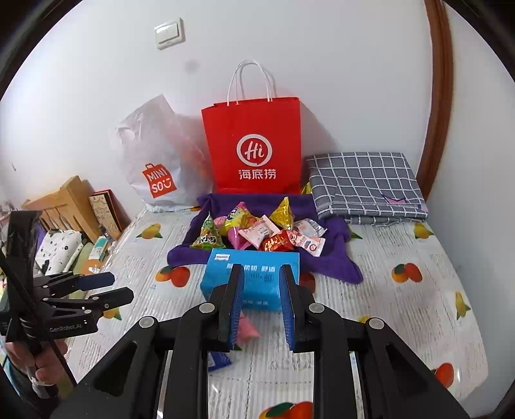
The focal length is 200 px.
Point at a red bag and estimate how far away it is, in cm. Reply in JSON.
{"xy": [253, 137], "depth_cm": 43.4}
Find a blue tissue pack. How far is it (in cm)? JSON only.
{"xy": [261, 267], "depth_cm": 30.9}
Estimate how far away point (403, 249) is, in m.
0.37
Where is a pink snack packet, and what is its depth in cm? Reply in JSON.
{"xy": [313, 245], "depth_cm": 36.9}
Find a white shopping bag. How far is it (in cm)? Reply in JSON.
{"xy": [165, 166], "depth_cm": 45.2}
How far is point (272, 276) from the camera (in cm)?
29.4
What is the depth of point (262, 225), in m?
0.42
